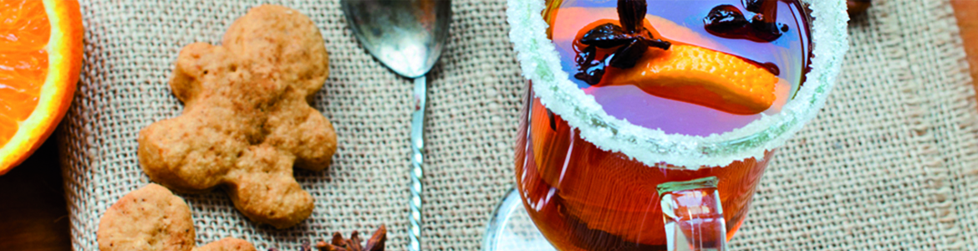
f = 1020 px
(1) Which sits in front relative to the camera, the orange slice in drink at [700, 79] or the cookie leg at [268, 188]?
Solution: The orange slice in drink.
